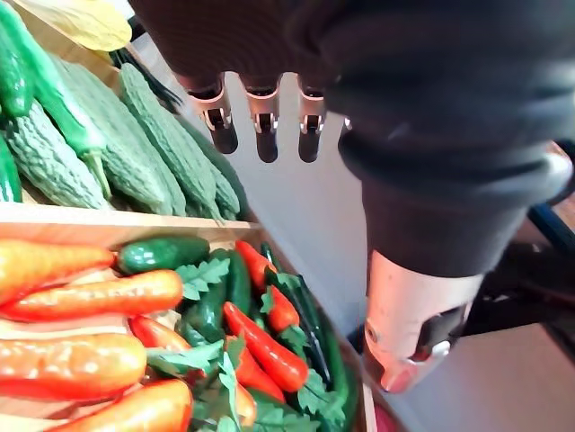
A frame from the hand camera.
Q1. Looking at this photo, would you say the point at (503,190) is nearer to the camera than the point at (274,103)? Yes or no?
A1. Yes

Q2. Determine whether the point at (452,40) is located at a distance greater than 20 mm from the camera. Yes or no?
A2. Yes

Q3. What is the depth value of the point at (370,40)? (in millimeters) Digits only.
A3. 51

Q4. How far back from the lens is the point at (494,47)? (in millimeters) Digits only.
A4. 42

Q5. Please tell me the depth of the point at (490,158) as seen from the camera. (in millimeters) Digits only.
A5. 61

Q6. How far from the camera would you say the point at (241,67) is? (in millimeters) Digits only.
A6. 70

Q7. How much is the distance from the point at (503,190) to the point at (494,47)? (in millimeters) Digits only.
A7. 34

